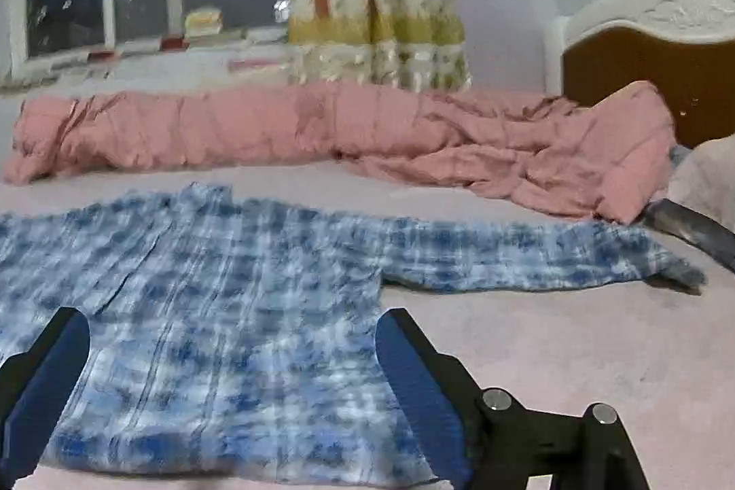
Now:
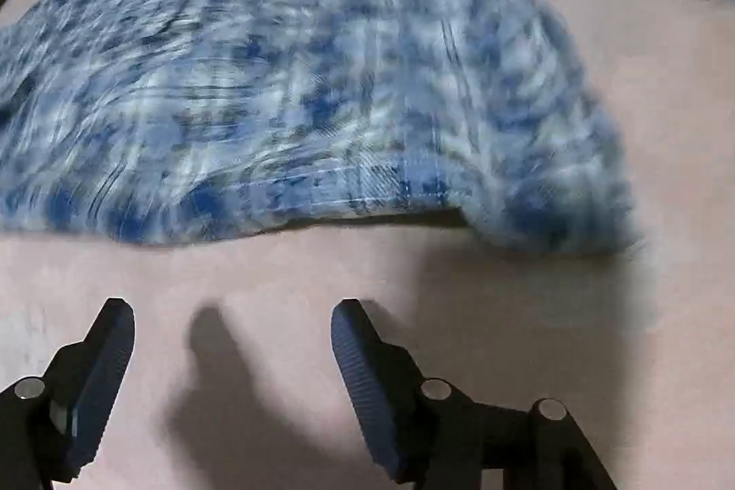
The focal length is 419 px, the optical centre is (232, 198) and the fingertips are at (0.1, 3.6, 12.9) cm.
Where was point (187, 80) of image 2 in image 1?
[130, 364]
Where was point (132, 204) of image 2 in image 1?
[79, 435]
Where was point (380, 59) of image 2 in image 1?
[286, 372]
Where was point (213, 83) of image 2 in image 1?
[151, 372]
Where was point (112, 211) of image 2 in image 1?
[61, 437]
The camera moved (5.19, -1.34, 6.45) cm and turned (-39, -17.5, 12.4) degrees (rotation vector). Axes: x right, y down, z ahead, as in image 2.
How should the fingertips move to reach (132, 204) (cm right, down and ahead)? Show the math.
Match in image 1: (79, 435)
Lens distortion: too large to triangulate
Depth ≈ 20.1 cm
Right of the camera = (x − centre x) × depth ÷ focal length = (132 − 232) × 20.1 ÷ 419 = -4.8 cm
Down from the camera = (y − centre y) × depth ÷ focal length = (204 − 198) × 20.1 ÷ 419 = 0.3 cm
From the fingertips = (right, down, depth) − fingertips = (-4.8, 0.3, 20.1) − (0.1, 3.6, 12.9) = (-4.9, -3.3, 7.2) cm
Between the fingers? no
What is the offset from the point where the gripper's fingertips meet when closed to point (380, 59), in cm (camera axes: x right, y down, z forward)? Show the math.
Match in image 1: (286, 372)
Lens distortion: too large to triangulate
Depth ≈ 21.4 cm
Right of the camera ≈ 8.3 cm
Down from the camera ≈ -7.8 cm
From the fingertips = (right, down, depth) − fingertips = (8.3, -7.8, 21.4) − (0.1, 3.6, 12.9) = (8.2, -11.4, 8.5) cm
Between the fingers? no
